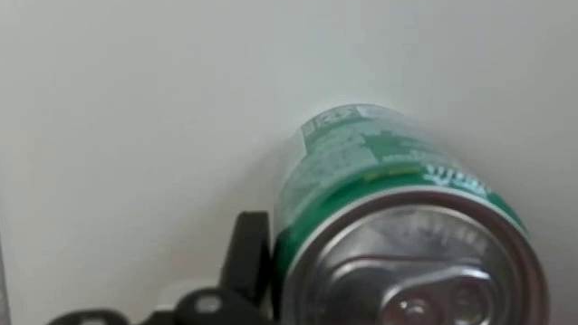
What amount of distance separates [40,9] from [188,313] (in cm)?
14.4

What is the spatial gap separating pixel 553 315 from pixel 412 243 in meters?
0.139

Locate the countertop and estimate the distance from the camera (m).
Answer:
(128, 22), 0.221 m

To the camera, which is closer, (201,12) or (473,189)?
(473,189)

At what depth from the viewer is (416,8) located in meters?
0.221

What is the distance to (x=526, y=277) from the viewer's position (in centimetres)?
14.2

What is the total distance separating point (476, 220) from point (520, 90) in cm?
10.5

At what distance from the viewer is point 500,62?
22.6 centimetres

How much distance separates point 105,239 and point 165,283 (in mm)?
26

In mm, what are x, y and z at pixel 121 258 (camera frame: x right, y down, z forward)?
(-59, 34, 240)

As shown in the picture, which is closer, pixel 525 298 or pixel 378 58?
pixel 525 298

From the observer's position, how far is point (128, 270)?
0.789 feet

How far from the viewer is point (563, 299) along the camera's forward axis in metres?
0.247

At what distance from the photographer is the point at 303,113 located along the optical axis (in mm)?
229

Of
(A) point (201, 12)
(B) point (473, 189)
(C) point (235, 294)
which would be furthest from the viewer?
(A) point (201, 12)

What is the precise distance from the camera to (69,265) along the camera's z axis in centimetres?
24.0

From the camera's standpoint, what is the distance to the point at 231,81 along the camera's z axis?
8.89 inches

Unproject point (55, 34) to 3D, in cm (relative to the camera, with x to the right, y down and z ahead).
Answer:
(-7.6, -4.2, 22.2)
